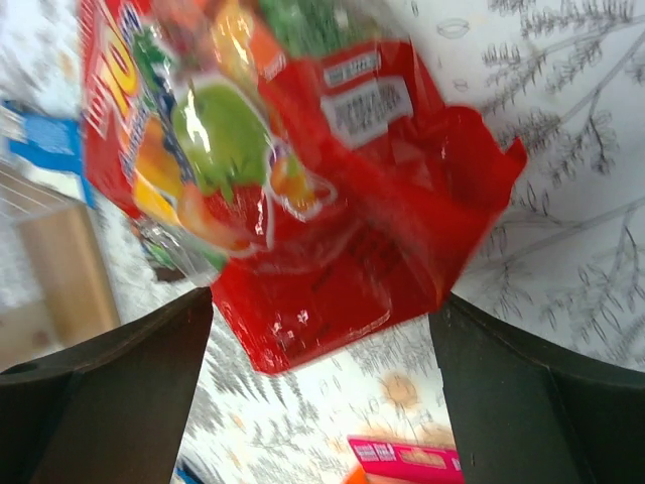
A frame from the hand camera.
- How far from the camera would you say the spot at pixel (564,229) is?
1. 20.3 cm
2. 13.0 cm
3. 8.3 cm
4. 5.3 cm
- 2
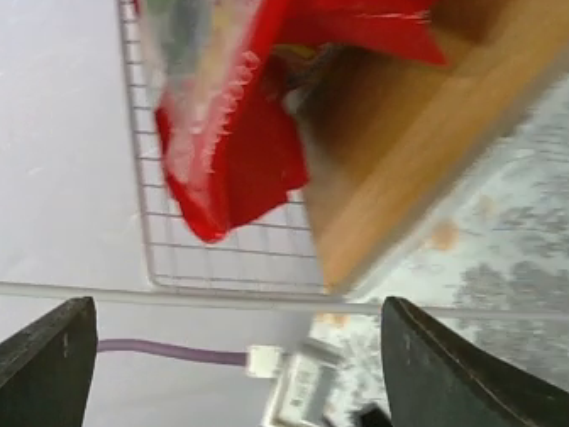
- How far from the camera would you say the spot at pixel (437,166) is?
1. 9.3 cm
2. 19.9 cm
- 2
